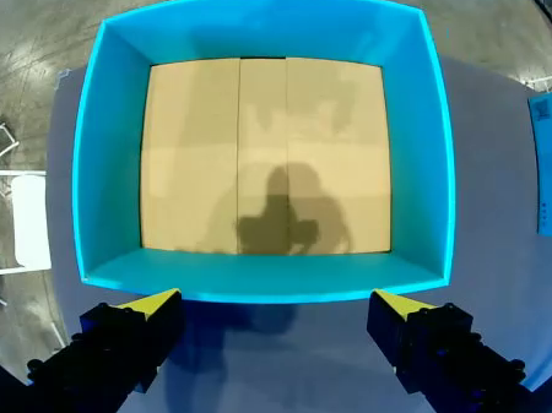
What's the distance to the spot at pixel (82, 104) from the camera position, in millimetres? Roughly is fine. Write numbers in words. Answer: Two hundred one millimetres
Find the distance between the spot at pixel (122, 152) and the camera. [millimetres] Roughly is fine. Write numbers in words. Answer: Two hundred eighty-seven millimetres
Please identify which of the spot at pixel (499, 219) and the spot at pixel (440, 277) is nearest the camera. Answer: The spot at pixel (440, 277)
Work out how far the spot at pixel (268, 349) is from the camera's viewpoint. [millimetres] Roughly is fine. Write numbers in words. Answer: Three hundred fifty-two millimetres
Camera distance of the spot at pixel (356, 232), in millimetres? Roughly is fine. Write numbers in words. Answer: Three hundred thirty-eight millimetres
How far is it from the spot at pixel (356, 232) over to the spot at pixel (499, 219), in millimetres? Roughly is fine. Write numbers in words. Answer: Three hundred three millimetres
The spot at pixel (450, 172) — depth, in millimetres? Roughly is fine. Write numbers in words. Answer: Two hundred three millimetres
